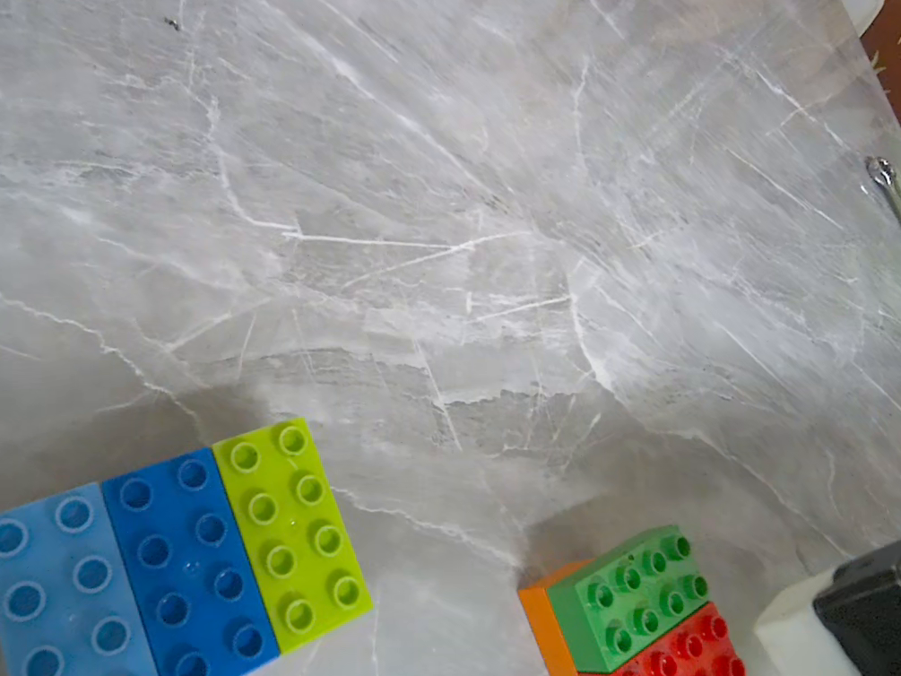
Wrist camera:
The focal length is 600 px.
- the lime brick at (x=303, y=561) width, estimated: 30 millimetres
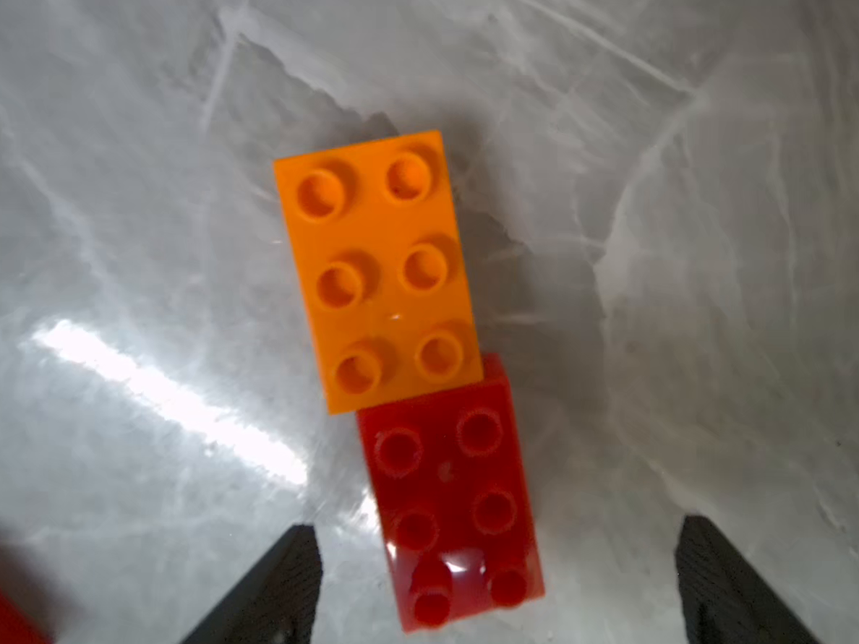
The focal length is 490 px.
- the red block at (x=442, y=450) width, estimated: 31 millimetres
